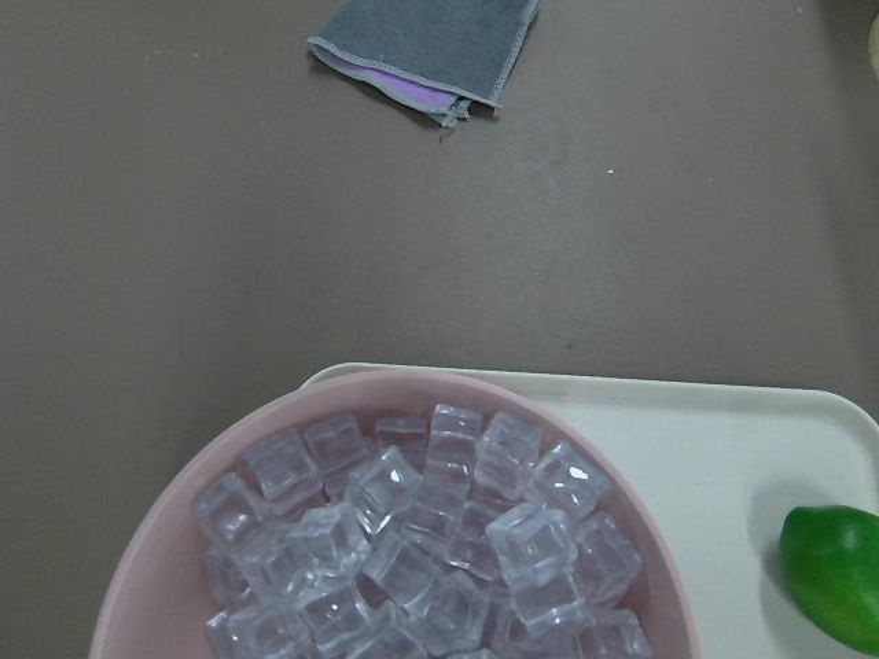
Operator: How broad is the ice at (566, 481) in millimetres?
Robot: around 26 millimeters
Operator: What's the camera's distance to the ice at (566, 481) in millimetres?
Robot: around 236 millimeters
